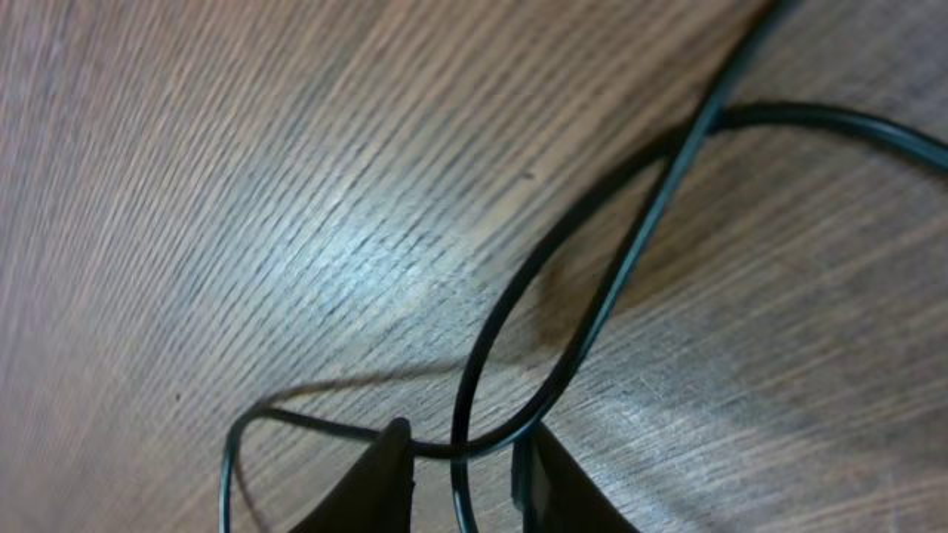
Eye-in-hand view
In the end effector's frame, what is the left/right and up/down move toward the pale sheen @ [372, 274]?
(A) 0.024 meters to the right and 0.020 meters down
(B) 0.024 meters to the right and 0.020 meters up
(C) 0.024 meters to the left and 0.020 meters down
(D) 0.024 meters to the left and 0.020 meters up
D
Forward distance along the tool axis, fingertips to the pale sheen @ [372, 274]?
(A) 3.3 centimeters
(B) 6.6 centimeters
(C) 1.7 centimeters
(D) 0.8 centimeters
A
